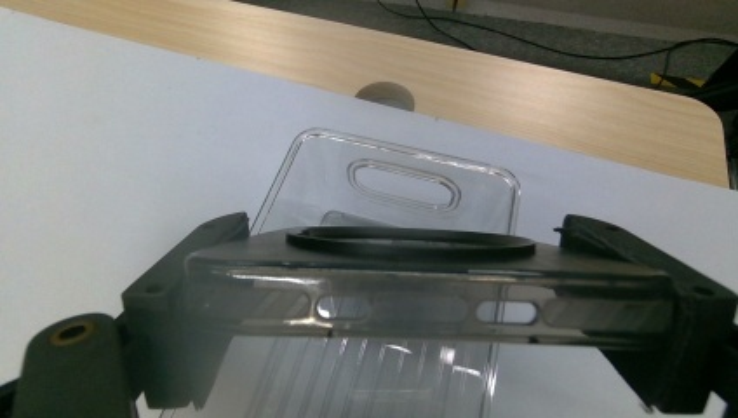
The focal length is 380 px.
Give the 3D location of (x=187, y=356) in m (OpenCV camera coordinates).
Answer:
(-0.033, 0.027, 0.068)

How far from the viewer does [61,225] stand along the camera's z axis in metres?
0.237

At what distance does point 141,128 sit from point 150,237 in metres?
0.093

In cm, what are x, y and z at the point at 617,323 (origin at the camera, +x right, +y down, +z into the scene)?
(4.4, 2.0, 6.6)

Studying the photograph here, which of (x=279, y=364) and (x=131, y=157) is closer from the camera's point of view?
(x=279, y=364)

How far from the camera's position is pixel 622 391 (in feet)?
0.601

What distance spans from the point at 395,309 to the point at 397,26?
4.992 ft

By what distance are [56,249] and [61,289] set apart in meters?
0.028

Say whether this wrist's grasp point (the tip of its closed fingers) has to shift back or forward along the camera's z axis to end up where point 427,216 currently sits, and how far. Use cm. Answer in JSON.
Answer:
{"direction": "forward", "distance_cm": 11.7}

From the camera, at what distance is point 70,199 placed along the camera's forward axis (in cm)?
24.6

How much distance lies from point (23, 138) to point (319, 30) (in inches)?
9.78

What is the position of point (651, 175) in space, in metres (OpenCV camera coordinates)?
(0.183, -0.021, 0.242)

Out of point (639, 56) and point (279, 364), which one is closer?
point (279, 364)

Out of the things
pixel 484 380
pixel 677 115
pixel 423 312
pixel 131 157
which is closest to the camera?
pixel 423 312

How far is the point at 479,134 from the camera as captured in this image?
26.1cm

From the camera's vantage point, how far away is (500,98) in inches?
12.11

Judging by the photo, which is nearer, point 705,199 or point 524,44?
point 705,199

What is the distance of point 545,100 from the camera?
0.305 meters

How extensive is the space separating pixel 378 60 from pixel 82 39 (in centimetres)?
25.5

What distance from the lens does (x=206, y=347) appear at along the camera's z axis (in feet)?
0.230

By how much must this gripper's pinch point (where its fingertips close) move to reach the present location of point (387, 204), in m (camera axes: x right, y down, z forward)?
(0.003, -0.009, 0.122)

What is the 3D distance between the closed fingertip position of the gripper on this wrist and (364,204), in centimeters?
12.4

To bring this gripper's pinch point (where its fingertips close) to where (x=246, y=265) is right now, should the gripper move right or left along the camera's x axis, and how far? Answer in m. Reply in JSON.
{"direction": "left", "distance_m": 0.030}

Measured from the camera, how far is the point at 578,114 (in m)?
0.298

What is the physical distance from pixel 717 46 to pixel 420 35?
1.028m

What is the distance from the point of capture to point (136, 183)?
9.86 inches

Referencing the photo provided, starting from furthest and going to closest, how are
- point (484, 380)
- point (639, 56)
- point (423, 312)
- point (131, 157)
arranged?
point (639, 56), point (131, 157), point (484, 380), point (423, 312)
